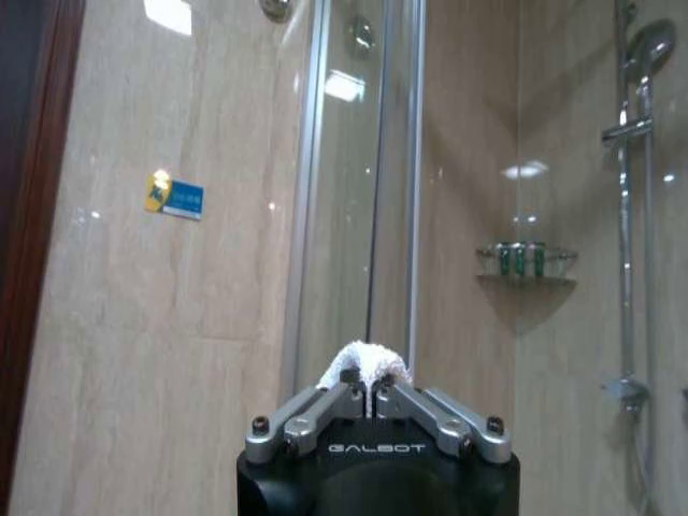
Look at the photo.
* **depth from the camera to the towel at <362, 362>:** 18 cm.
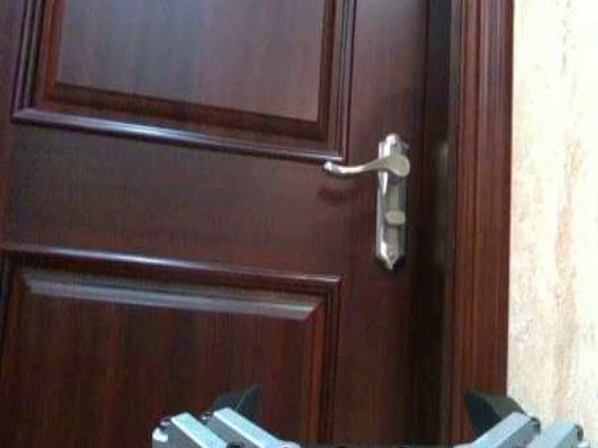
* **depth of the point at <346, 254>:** 60 cm.
